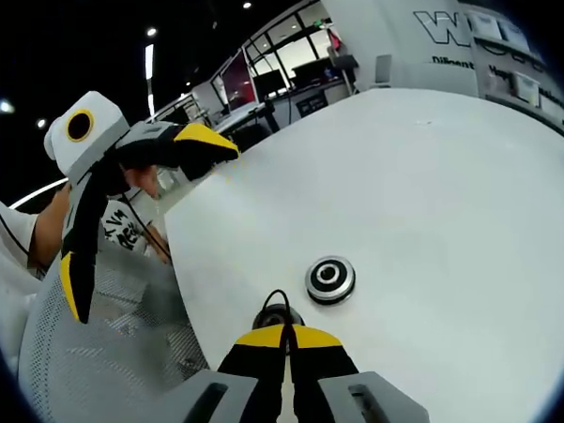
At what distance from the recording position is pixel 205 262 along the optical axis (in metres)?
0.27

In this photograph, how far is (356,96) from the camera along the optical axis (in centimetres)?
80.1

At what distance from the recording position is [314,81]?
2.05 meters

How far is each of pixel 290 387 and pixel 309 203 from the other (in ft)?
0.73

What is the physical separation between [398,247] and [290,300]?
116 millimetres

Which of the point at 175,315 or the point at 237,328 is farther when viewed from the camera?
the point at 175,315

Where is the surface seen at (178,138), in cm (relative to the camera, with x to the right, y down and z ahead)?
(-7.0, -5.1, 11.5)

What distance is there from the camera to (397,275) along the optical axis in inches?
5.74

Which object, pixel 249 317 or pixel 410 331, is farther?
pixel 249 317

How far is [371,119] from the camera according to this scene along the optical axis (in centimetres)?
46.4

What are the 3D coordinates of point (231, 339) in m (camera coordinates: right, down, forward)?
(-0.050, 0.122, 0.157)

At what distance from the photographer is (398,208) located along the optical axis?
7.96 inches

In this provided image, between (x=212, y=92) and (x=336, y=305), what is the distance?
18.265ft

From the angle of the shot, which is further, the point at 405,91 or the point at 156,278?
the point at 405,91

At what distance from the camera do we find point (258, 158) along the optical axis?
0.51 metres

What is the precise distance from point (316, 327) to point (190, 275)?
198 millimetres

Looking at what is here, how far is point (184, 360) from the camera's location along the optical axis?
151 millimetres
